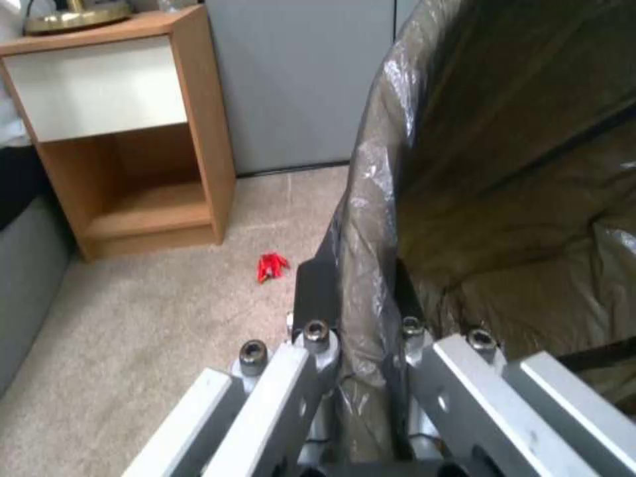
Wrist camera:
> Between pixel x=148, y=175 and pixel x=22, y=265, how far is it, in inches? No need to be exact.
Roughly 18 inches.
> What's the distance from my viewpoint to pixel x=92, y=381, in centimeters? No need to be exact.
Maybe 68 centimeters.
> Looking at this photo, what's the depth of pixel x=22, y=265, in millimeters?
It's 743 millimeters away.
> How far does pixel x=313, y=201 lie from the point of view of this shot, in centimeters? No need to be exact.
It's 109 centimeters away.
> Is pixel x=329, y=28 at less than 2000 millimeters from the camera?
yes
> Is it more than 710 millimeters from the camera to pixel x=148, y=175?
yes
